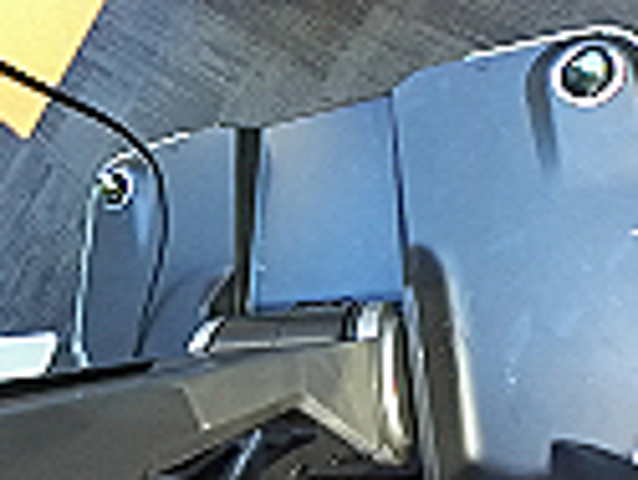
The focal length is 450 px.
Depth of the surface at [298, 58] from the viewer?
The surface at [298, 58] appears at a camera distance of 0.816 m.

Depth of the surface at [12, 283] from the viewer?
The surface at [12, 283] appears at a camera distance of 1.051 m.

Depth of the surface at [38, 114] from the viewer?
The surface at [38, 114] appears at a camera distance of 1.041 m.

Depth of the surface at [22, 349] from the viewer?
The surface at [22, 349] appears at a camera distance of 0.798 m.

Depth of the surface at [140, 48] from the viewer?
The surface at [140, 48] appears at a camera distance of 0.957 m.

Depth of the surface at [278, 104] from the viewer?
The surface at [278, 104] appears at a camera distance of 0.824 m.

